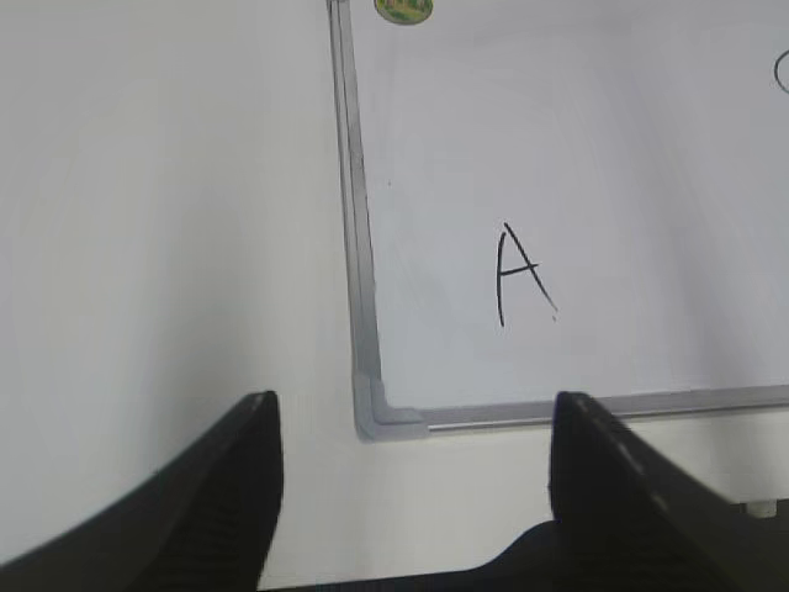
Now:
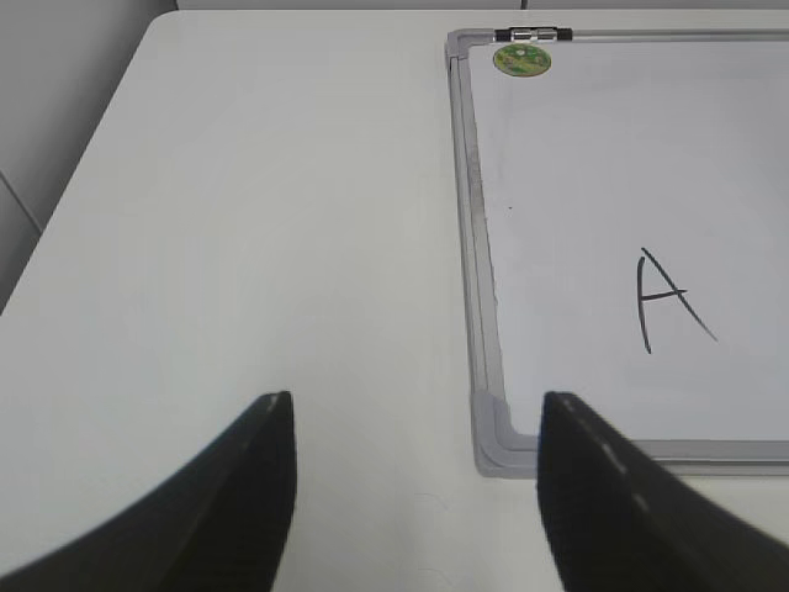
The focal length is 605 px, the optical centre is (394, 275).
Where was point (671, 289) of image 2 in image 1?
[525, 263]
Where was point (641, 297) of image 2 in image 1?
[500, 273]
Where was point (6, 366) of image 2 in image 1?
out of view
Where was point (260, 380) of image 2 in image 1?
[161, 374]
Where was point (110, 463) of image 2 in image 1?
[28, 464]
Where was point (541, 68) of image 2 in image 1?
[423, 14]
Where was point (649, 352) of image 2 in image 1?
[502, 325]
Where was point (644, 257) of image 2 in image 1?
[505, 232]
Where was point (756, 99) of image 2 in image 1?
[619, 54]
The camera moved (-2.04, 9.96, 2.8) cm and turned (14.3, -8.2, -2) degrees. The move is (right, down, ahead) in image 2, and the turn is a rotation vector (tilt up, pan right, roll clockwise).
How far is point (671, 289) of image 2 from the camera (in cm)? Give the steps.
In image 1: (525, 263)
Lens distortion: small
Without the rotation = (525, 263) rotated by (-14.3, 8.2, 2) degrees = (622, 426)
Shift in y = 426 - 289 = 137 px
Pixels from centre = 426 - 275 = 151 px
Depth = (focal length * move down - pixels from centre * move ahead) / shift = (605 * 9.96 - 151 * 2.8) / 137 = (6025.8 - 422.8) / 137 = 5603 / 137 = 40.9 cm
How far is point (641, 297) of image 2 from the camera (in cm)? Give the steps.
In image 1: (500, 273)
Lens distortion: small
Without the rotation = (500, 273) rotated by (-14.3, 8.2, 2) degrees = (595, 436)
Shift in y = 436 - 297 = 139 px
Pixels from centre = 436 - 275 = 161 px
Depth = (focal length * move down - pixels from centre * move ahead) / shift = (605 * 9.96 - 161 * 2.8) / 139 = (6025.8 - 450.8) / 139 = 5575 / 139 = 40.1 cm
